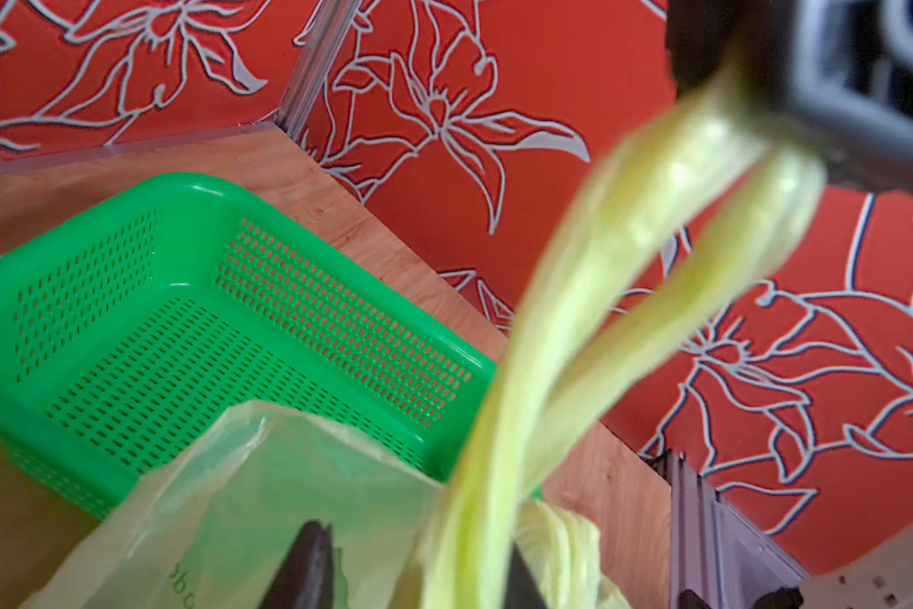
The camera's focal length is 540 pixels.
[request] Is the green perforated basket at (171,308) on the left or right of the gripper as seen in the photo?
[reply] left
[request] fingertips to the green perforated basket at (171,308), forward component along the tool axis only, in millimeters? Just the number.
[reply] 323
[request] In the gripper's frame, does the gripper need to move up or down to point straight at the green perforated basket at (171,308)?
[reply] down
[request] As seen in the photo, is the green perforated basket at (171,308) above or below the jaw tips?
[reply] above
